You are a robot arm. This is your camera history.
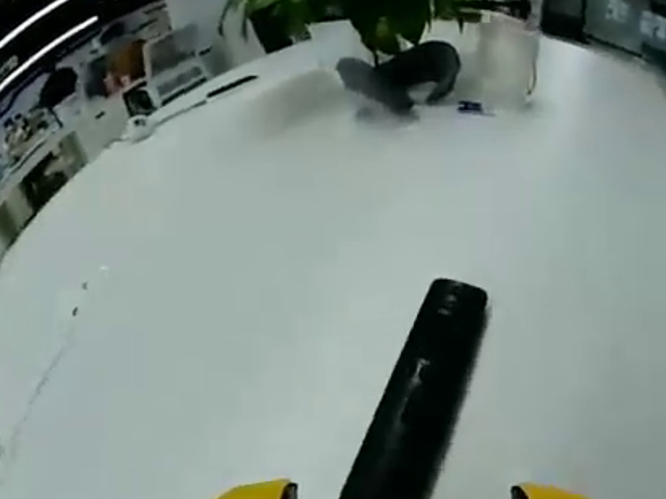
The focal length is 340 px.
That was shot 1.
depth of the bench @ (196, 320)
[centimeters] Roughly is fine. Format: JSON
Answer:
{"answer_cm": 25}
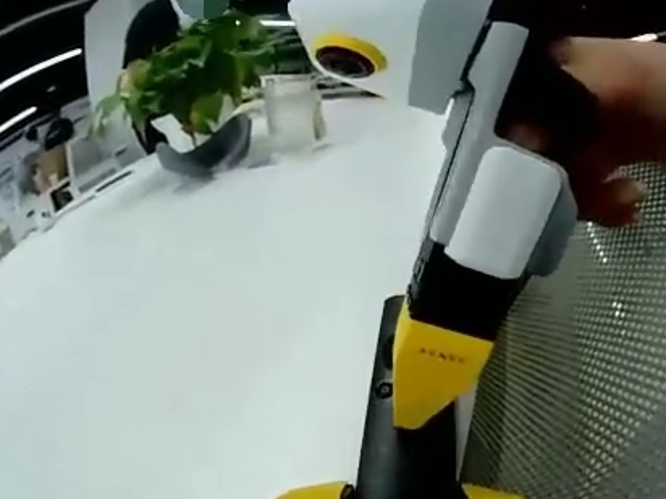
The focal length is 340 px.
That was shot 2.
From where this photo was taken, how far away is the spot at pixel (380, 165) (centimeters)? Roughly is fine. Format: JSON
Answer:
{"answer_cm": 46}
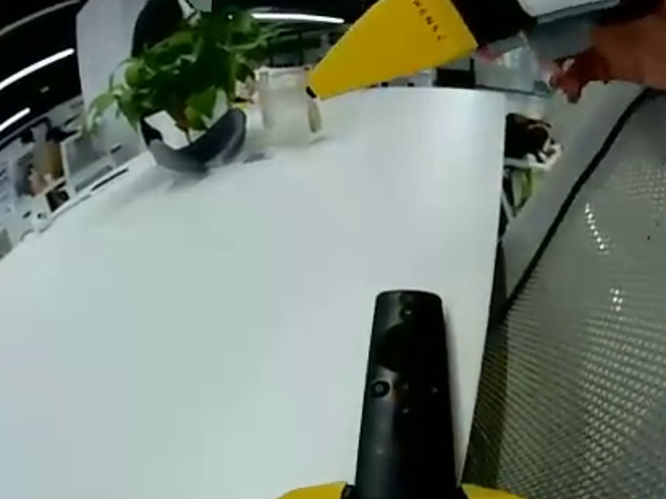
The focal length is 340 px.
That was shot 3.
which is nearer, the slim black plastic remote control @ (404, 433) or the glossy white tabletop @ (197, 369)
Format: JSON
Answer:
{"answer": "slim black plastic remote control"}
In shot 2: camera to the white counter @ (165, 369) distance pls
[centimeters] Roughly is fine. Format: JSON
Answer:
{"answer_cm": 19}
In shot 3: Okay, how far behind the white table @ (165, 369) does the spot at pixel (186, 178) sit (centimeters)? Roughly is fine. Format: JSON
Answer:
{"answer_cm": 35}
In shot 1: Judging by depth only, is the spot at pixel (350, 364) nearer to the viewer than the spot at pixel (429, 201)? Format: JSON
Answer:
{"answer": true}
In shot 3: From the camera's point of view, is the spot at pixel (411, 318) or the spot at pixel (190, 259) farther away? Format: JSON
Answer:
{"answer": "spot at pixel (190, 259)"}
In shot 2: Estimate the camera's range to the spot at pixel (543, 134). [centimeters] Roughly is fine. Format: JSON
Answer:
{"answer_cm": 7}
